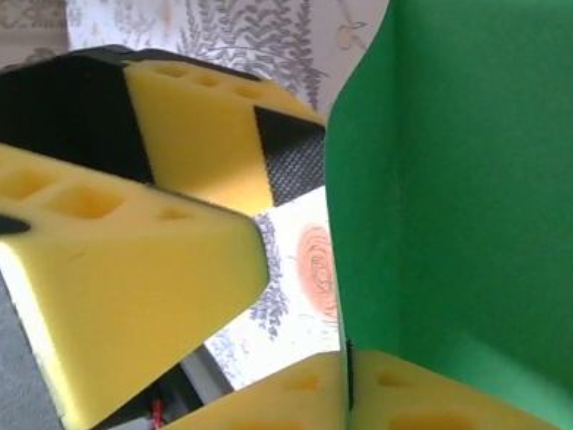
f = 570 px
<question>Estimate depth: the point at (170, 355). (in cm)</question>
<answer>Depth: 9.9 cm.</answer>
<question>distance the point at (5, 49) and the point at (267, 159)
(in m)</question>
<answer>Roughly 0.579 m in a straight line.</answer>
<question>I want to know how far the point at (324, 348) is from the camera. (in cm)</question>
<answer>Around 23.2 cm.</answer>
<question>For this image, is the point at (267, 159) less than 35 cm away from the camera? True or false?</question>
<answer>true</answer>
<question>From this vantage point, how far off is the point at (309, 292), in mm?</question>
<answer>The depth is 235 mm.</answer>
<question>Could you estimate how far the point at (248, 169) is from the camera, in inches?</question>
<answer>Roughly 6.2 in.</answer>
